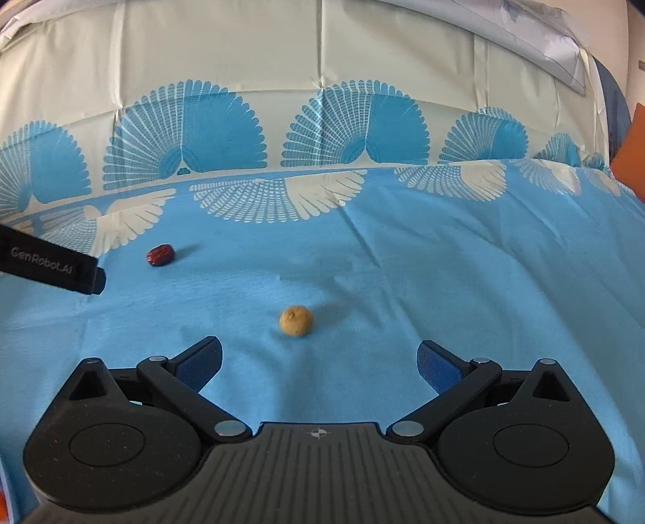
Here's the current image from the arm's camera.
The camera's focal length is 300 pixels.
Could you check which is nearer to the camera, the point at [309, 327] or the point at [272, 513]?

The point at [272, 513]

Out of the point at [510, 181] and the point at [445, 242], which one is the farther away?

The point at [510, 181]

What is the Euclidean distance between the point at [427, 157] and the point at [516, 76] in centimeters?

32.3 cm

Work out how far the point at [516, 76] is from the camera's viewpoint. Report lengths in centimeters.

46.0 cm

Which is nearer to the camera, would you say: the point at [427, 157] or the point at [123, 323]?

The point at [123, 323]

How far do you reckon the point at [123, 323] is from the point at [272, 513] in centimeters?

27.4 cm

What's the distance between the point at [309, 327] and the point at [445, 242] in centimeters?

19.6 cm

